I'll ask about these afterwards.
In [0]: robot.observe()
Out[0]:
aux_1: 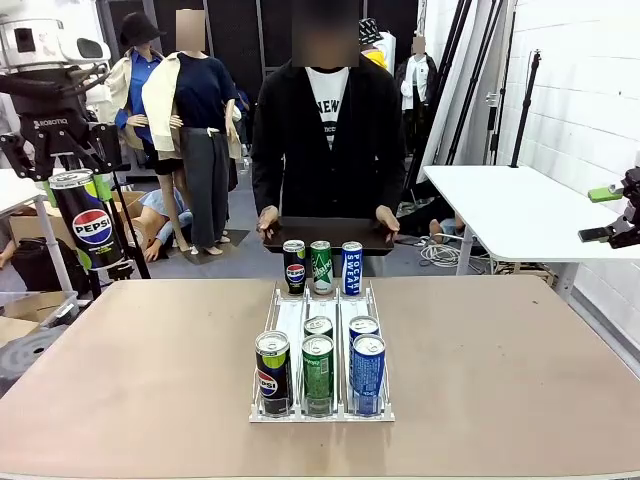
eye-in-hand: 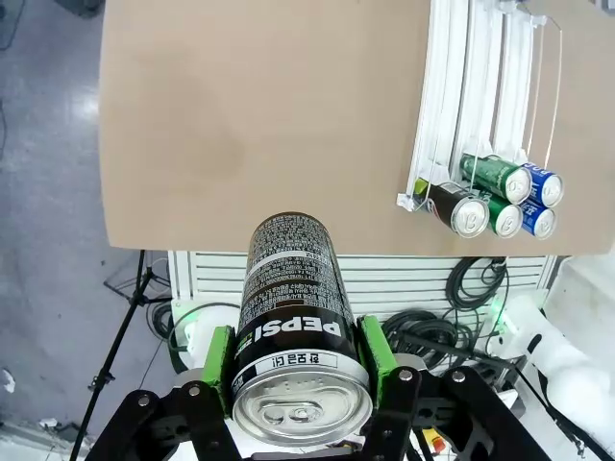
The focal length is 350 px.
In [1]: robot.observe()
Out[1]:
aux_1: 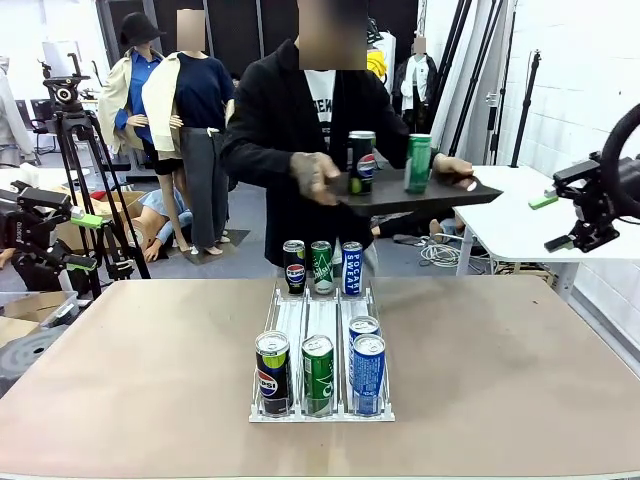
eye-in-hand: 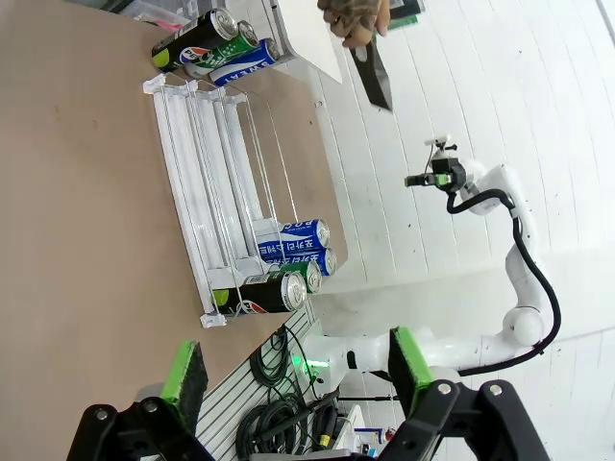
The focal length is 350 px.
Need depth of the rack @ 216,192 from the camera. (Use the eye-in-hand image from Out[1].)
561 millimetres
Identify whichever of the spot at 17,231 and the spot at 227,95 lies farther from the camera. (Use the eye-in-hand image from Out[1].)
The spot at 227,95
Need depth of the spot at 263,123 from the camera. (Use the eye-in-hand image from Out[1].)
755 millimetres
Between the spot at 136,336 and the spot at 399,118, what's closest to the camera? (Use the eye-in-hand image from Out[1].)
The spot at 136,336
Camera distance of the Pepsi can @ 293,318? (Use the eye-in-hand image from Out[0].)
128 millimetres
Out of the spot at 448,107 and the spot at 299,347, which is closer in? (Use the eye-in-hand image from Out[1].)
The spot at 299,347
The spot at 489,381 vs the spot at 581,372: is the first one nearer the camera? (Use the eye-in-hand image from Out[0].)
No
